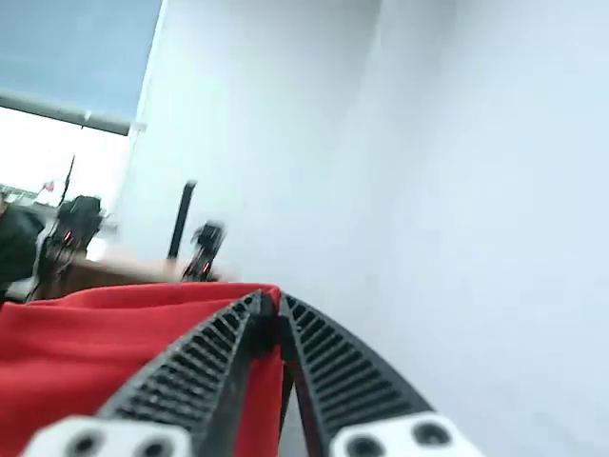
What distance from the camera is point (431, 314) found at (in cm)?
118.6

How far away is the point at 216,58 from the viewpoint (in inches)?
85.34

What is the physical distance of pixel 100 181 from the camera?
88.58 inches

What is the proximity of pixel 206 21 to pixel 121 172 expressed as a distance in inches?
34.65

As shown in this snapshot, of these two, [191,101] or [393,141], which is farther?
[191,101]

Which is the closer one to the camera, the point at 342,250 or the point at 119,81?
the point at 342,250

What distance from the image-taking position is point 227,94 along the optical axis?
7.053ft

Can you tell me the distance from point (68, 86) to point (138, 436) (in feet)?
8.612

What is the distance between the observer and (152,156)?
2183 millimetres

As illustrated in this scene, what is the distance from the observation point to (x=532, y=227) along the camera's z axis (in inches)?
35.60

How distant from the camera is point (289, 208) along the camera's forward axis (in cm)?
205.1

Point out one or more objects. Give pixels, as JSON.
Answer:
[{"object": "red shirt", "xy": [87, 353]}]

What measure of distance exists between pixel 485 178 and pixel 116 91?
6.314 ft

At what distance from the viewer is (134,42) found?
2249mm

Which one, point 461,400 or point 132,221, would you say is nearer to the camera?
point 461,400

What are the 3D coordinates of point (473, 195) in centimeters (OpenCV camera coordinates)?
(44.4, -6.7, 110.6)

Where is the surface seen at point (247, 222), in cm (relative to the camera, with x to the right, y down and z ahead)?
(-24.7, 0.1, 207.6)

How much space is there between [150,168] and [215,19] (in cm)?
81.3
